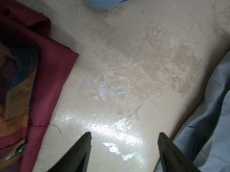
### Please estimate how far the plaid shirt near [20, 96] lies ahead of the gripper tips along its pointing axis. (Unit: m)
0.026

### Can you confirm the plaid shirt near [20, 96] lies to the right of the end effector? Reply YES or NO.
NO

